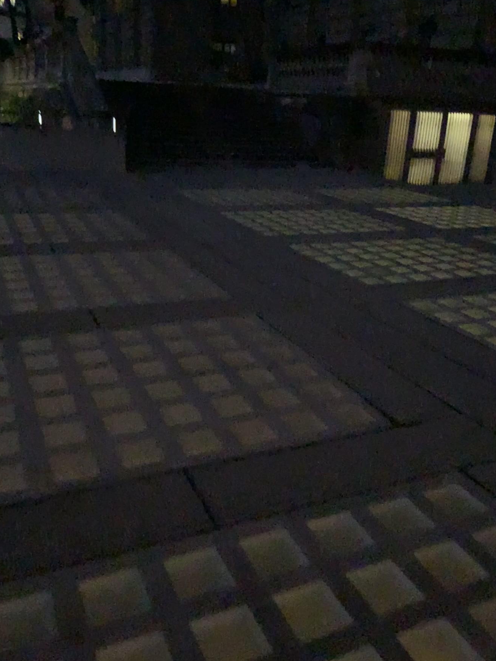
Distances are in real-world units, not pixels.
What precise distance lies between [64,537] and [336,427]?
139 centimetres

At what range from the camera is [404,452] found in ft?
8.99

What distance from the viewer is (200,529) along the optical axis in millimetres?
2173

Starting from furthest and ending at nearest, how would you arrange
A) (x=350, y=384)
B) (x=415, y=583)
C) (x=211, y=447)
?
(x=350, y=384)
(x=211, y=447)
(x=415, y=583)

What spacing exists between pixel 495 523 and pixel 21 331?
9.59ft

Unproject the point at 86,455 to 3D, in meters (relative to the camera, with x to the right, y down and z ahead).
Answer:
(-0.68, 0.53, 2.59)

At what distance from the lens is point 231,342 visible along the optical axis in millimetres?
3891

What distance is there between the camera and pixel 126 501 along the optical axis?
230cm

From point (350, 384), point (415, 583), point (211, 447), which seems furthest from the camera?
point (350, 384)

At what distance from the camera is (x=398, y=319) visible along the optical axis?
456 cm

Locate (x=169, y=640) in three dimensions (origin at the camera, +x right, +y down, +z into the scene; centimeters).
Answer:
(-22, 87, 173)

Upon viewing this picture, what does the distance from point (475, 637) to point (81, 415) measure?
6.25 ft

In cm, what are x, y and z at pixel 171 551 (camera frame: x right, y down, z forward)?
(-26, 75, 207)

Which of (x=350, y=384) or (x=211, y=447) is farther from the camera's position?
(x=350, y=384)

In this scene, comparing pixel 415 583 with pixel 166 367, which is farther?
pixel 166 367

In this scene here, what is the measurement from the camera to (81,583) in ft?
6.23

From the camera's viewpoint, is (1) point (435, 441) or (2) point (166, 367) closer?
(1) point (435, 441)

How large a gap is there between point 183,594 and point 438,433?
1556 mm

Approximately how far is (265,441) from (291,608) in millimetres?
990

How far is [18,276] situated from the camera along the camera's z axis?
15.8 feet

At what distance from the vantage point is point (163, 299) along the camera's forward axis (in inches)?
180

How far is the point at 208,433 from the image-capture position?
2837 millimetres

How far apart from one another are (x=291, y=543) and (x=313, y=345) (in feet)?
6.41
